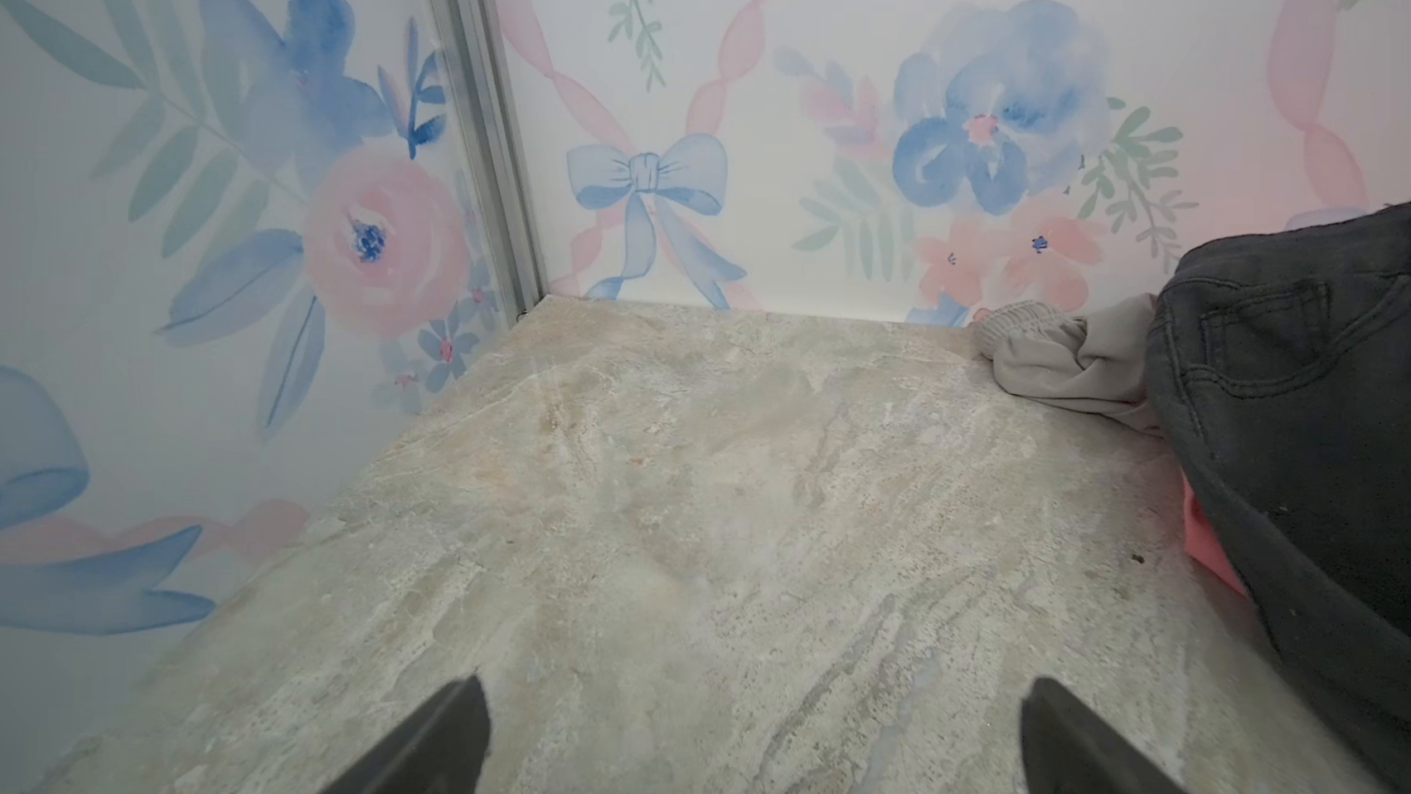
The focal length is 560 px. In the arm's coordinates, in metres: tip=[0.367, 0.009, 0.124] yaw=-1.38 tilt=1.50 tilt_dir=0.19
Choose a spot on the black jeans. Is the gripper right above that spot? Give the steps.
Black jeans: at (1353, 353)
Spot straight below the gripper: below the picture
Offset right in the picture ≈ 0.253 m
Offset up in the picture ≈ 0.148 m
Picture right, in the arm's axes = (cos(yaw), sin(yaw)) = (cos(-1.38), sin(-1.38)) = (0.190, -0.982)
Picture up, in the arm's axes = (-sin(yaw), cos(yaw)) = (0.982, 0.190)
Move = offset right × picture right + offset up × picture up = 0.253 × (0.190, -0.982) + 0.148 × (0.982, 0.190) = (0.193, -0.220) m
Target = tip + move = (0.367, 0.009) + (0.193, -0.220) = (0.560, -0.211) m
Length of the move = √(0.193² + (-0.220)²) = 0.293 m
Lined up (within 0.02 m)? 0.293 ≥ 0.02, so no
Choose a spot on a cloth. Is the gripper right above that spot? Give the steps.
Cloth: at (1065, 361)
Spot straight below the gripper: below the picture
Offset right in the picture ≈ 0.211 m
Offset up in the picture ≈ 0.267 m
Picture right, in the arm's axes = (cos(yaw), sin(yaw)) = (cos(-1.38), sin(-1.38)) = (0.190, -0.982)
Picture up, in the arm's axes = (-sin(yaw), cos(yaw)) = (0.982, 0.190)
Move = offset right × picture right + offset up × picture up = 0.211 × (0.190, -0.982) + 0.267 × (0.982, 0.190) = (0.302, -0.156) m
Target = tip + move = (0.367, 0.009) + (0.302, -0.156) = (0.669, -0.147) m
Length of the move = √(0.302² + (-0.156)²) = 0.340 m
Lined up (within 0.02 m)? 0.340 ≥ 0.02, so no
